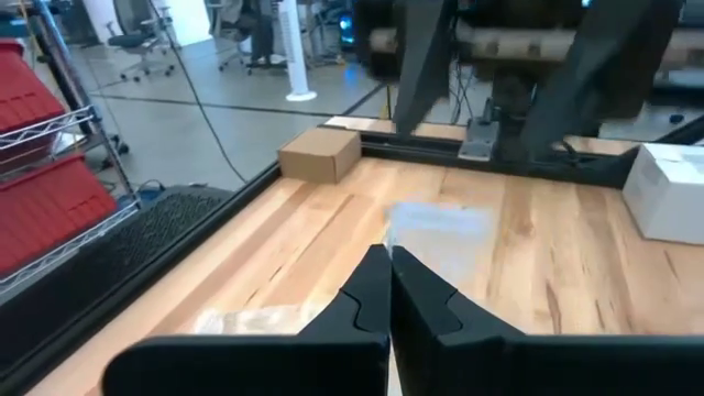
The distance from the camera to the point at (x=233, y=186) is 214 cm.
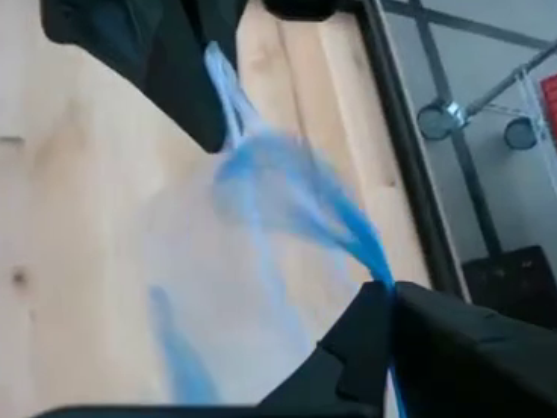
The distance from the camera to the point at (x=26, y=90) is 37 cm.
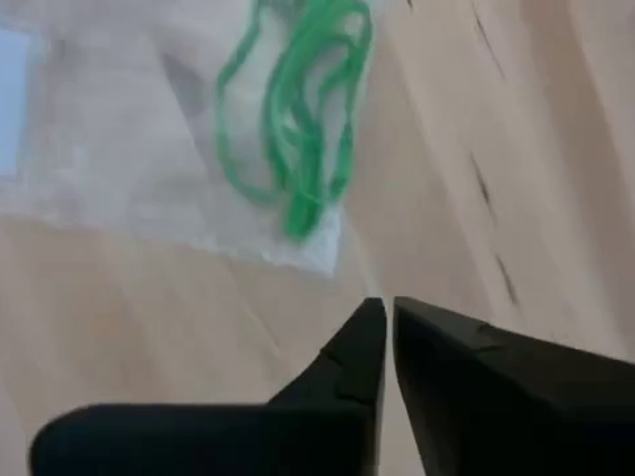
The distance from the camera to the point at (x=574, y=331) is 19 cm.
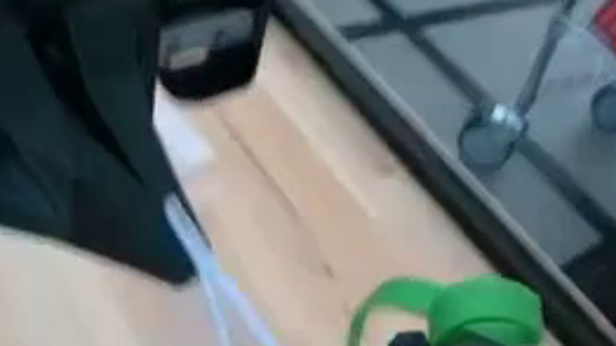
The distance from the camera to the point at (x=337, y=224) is 50 cm.
